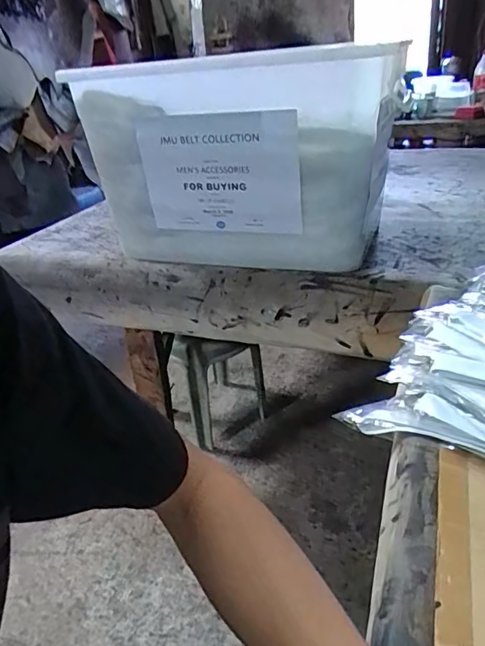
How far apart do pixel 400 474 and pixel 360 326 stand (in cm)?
41.0

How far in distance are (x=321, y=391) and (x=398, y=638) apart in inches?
58.15

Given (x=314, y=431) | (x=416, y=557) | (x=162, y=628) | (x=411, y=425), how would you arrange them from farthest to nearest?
(x=314, y=431) → (x=162, y=628) → (x=411, y=425) → (x=416, y=557)

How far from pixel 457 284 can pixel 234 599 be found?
0.645m

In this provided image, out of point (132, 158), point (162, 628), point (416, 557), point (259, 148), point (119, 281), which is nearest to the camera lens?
point (416, 557)

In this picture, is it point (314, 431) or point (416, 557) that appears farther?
point (314, 431)

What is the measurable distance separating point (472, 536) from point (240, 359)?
64.16 inches

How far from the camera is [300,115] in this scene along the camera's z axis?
2.492 ft

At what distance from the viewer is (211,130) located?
0.820 m

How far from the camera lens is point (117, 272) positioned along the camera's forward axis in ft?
3.298

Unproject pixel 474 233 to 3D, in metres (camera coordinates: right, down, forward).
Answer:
(0.489, -0.189, 1.046)

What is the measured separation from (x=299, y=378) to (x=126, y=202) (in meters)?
1.141

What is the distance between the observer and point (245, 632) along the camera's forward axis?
0.306 meters

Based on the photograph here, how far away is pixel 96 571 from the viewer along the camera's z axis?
129.4 cm

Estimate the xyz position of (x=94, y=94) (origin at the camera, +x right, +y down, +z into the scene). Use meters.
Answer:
(-0.260, -0.403, 0.874)

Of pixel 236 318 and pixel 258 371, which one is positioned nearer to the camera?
pixel 236 318

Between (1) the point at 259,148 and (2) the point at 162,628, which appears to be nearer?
(1) the point at 259,148

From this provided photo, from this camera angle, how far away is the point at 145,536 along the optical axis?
137.7 centimetres

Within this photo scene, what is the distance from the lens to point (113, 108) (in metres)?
0.873

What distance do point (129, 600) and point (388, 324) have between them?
937 mm

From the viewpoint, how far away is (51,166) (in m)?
2.614

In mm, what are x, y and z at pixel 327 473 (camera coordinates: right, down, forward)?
(260, 460, 1521)

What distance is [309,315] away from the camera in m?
0.895
